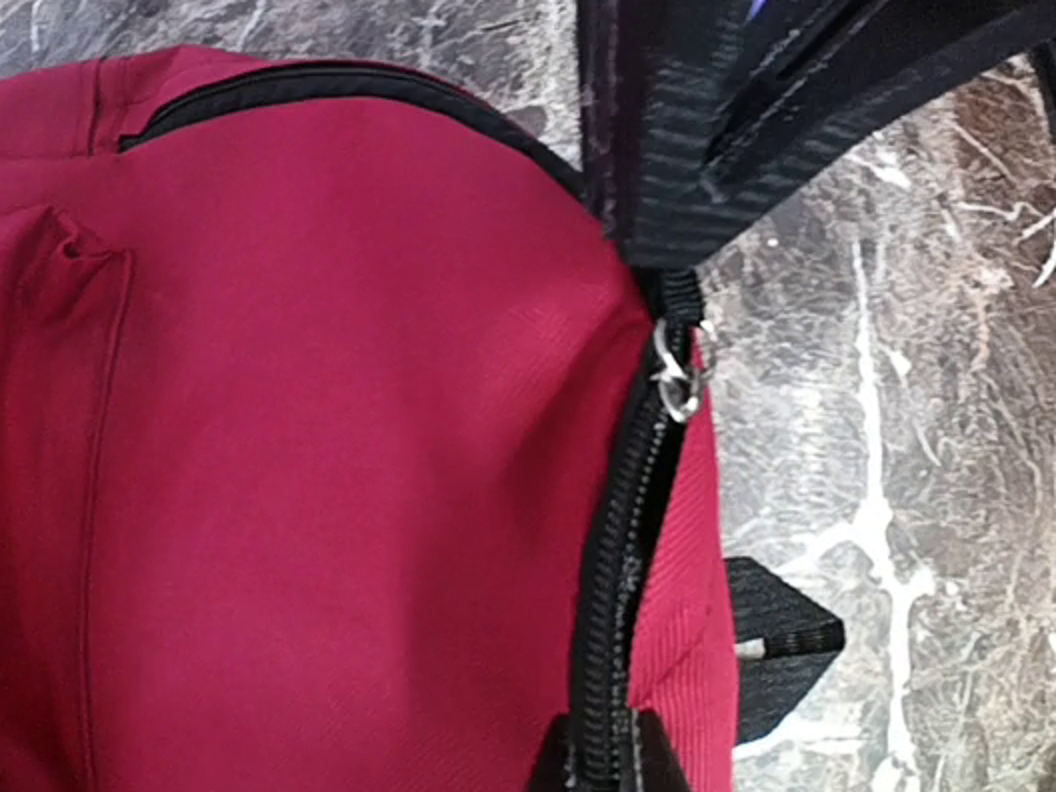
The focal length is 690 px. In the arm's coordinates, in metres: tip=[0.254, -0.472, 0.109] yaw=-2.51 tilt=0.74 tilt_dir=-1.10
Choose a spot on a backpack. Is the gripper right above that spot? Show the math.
Backpack: pixel (349, 563)
Spot straight below the gripper: (558, 669)
Gap right in the picture ≈ -0.048 m
Gap up in the picture ≈ 0.028 m
Picture right, in the arm's axes = (cos(yaw), sin(yaw)) = (cos(-2.51), sin(-2.51)) = (-0.807, -0.590)
Picture up, in the arm's axes = (-sin(yaw), cos(yaw)) = (0.590, -0.807)
Move = gap right × picture right + gap up × picture up = -0.048 × (-0.807, -0.590) + 0.028 × (0.590, -0.807) = (0.055, 0.006) m
New position = tip + move = (0.254, -0.472) + (0.055, 0.006) = (0.309, -0.466) m
Length of the move = √(0.055² + 0.006²) = 0.055 m
Lined up (within 0.02 m)? 0.055 ≥ 0.02, so no
